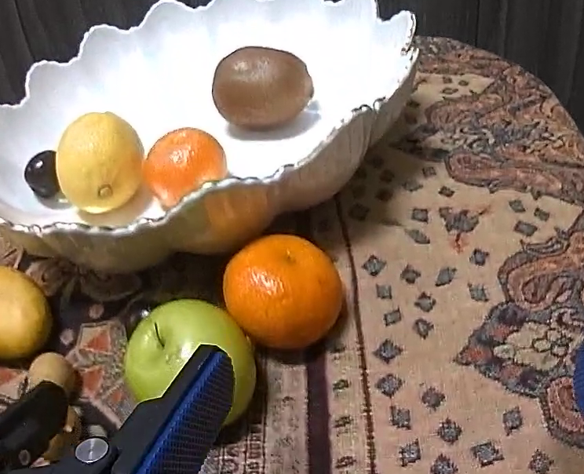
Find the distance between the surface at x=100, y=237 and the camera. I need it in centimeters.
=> 17.8 centimeters
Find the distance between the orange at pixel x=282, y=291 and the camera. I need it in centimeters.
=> 17.5 centimeters
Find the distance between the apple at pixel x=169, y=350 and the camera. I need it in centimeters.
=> 15.9 centimeters
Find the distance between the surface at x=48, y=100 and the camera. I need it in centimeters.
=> 32.5 centimeters
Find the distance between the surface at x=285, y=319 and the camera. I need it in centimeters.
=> 17.4 centimeters
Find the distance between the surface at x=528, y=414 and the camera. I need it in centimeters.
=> 15.1 centimeters
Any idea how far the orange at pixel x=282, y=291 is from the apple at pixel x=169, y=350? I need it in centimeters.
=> 4.6 centimeters
